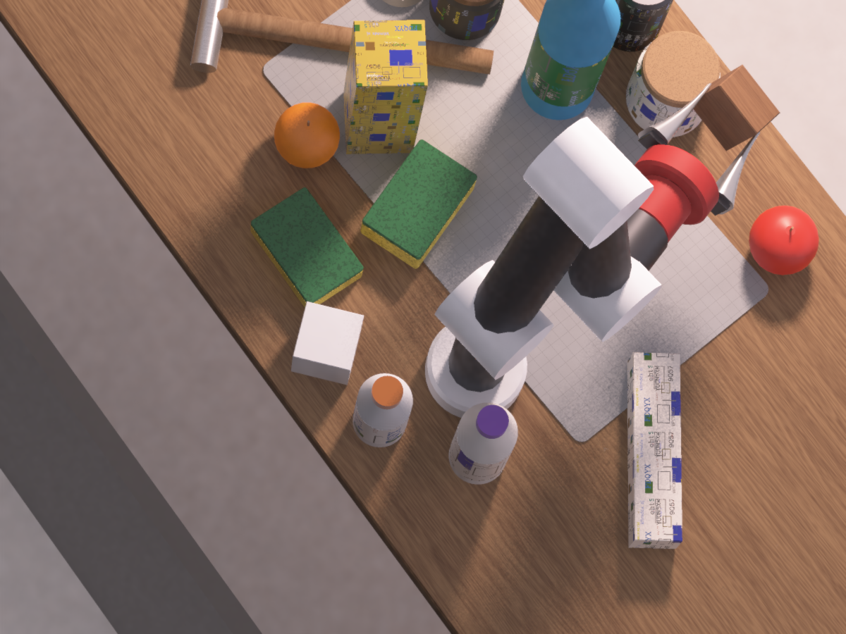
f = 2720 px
farther target (point 204,318, the block @ 326,343) = point 204,318
camera range to the box @ 385,86 (meters) = 2.59
camera depth of the sponge @ 418,203 (meters) = 2.72
